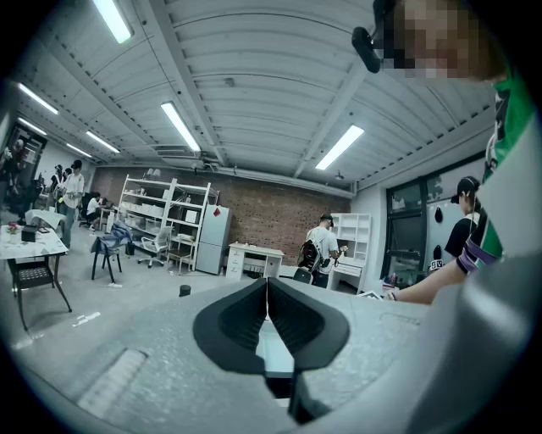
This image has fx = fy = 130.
Along the viewing direction, how far away is the spot at pixel (298, 234)? -> 3.48 m
The spot at pixel (230, 282) or the spot at pixel (293, 181), which one's closer? -> the spot at pixel (230, 282)
From this vantage point, how far off is the spot at pixel (228, 223)? -> 2.93 m
What's the camera depth reading for the spot at pixel (316, 215)? -> 3.58 m
What's the length of the vector from the spot at pixel (230, 282) to the spot at pixel (228, 223)? -> 1.33 m
